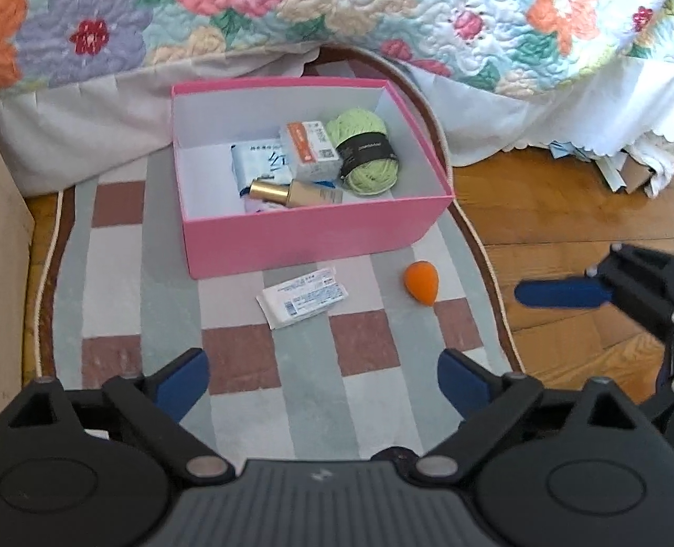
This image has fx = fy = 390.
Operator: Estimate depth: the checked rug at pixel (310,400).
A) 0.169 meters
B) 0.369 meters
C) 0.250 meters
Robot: B
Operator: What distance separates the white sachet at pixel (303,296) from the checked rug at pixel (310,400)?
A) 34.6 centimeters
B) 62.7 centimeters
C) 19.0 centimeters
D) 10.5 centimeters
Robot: D
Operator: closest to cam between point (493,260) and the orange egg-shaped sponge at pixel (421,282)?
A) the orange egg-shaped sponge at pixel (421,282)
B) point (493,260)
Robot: A
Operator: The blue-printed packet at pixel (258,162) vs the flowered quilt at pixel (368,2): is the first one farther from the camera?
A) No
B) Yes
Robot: B
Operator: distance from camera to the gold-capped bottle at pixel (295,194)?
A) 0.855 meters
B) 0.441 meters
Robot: B
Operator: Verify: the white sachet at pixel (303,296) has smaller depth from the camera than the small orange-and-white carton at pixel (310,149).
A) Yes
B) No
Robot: A
